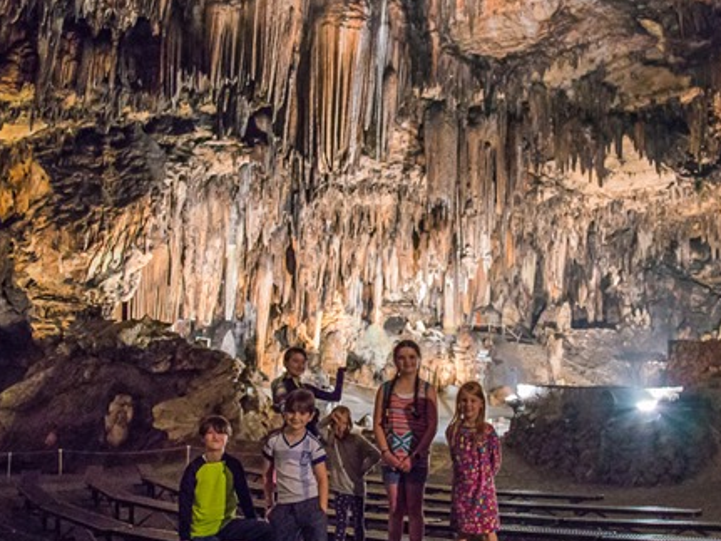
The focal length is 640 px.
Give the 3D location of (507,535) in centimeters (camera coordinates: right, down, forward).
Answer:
(120, 216, 512)

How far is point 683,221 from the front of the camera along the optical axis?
779 inches

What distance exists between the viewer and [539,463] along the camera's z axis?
35.6 ft

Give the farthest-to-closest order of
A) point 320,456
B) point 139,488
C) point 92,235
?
point 92,235
point 139,488
point 320,456

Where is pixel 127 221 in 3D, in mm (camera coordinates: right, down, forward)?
(-5279, -1098, 14669)

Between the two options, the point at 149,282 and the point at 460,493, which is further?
the point at 149,282

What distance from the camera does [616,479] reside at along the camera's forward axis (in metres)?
9.46

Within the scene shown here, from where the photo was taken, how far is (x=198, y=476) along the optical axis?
3590mm

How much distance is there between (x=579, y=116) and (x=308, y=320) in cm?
1185

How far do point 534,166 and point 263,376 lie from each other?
11520mm

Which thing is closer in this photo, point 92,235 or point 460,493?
point 460,493

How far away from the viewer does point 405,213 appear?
17.3 metres

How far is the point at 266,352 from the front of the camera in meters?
22.5

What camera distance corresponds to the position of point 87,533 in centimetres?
648

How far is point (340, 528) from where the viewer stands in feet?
14.0

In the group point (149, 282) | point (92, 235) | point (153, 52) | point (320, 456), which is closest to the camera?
point (320, 456)

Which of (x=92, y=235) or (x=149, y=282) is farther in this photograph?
(x=149, y=282)

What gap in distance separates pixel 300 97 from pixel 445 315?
14.5m

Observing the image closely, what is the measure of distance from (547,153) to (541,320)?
16.0m

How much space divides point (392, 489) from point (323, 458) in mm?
633

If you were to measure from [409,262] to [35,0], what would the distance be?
1224 centimetres

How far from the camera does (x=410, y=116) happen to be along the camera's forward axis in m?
13.2

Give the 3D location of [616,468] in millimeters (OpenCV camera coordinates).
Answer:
(3960, 3053, 9643)
